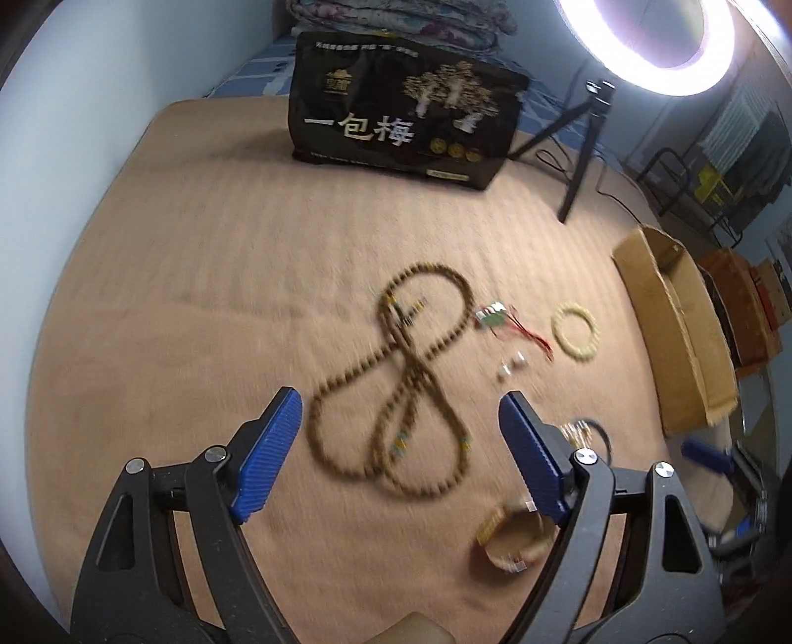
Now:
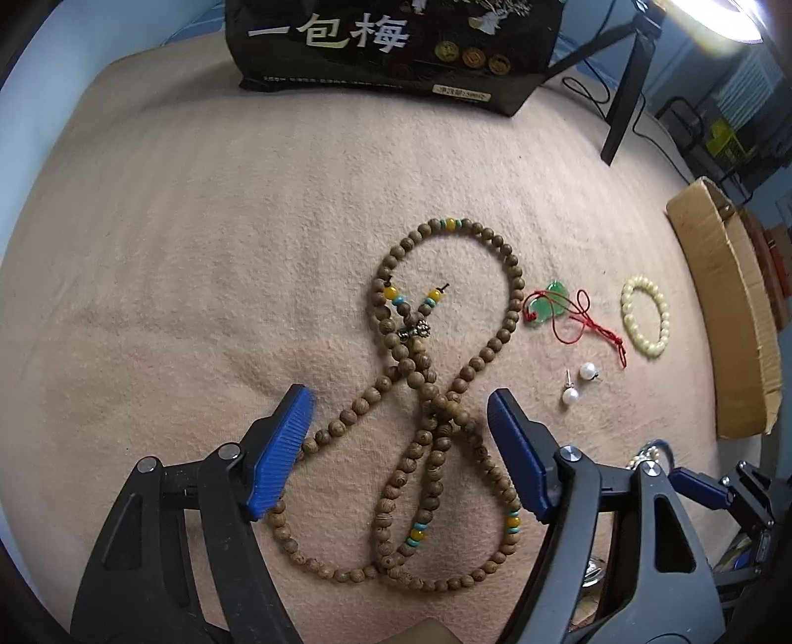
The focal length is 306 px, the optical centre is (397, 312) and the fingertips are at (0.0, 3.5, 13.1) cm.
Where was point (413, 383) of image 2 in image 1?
[403, 350]
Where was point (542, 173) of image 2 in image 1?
[499, 232]
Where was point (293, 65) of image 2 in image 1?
[333, 147]
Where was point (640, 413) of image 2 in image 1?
[568, 396]
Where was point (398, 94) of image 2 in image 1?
[403, 175]
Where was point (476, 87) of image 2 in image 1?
[457, 171]
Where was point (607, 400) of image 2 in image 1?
[537, 382]
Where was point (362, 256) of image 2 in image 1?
[376, 280]
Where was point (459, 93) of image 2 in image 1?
[445, 176]
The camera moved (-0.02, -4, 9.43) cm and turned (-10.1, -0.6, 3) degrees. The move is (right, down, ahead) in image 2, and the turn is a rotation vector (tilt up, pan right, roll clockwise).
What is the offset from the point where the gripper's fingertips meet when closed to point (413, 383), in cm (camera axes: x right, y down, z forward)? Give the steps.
Same point in image 1: (403, 350)
Lens distortion: small
Corrected for the turn = (403, 350) rotated by (10.1, 0.6, -3) degrees = (407, 295)
Shift in y = 295 - 383 = -88 px
Pixels from centre = 295 - 312 = -17 px
Depth = (focal length * move down - pixels from centre * move ahead) / shift = (306 * (-4) - (-17) * 9.43) / (-88) = (-1224 - (-160.31)) / (-88) = -1063.69 / (-88) = 12.1 cm
Right of the camera = (x - centre x) * depth / focal length = (413 - 397) * 12.1 / 306 = 0.6 cm
Down from the camera = (y - centre y) * depth / focal length = (383 - 312) * 12.1 / 306 = 2.8 cm
From the fingertips = (right, down, depth) - fingertips = (0.6, 2.8, 12.1) - (0.0, 3.5, 13.1) = (0.6, -0.7, -1.0) cm
Would the fingertips close on that exact spot? yes
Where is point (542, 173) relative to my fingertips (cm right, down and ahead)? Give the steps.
Same point in image 1: (499, 232)
Lens distortion: too large to triangulate
Depth ≈ 18.8 cm
Right of the camera ≈ 10.6 cm
Down from the camera ≈ -10.2 cm
From the fingertips = (right, down, depth) - fingertips = (10.6, -10.2, 18.8) - (0.0, 3.5, 13.1) = (10.6, -13.7, 5.7) cm
Would the fingertips close on that exact spot? no
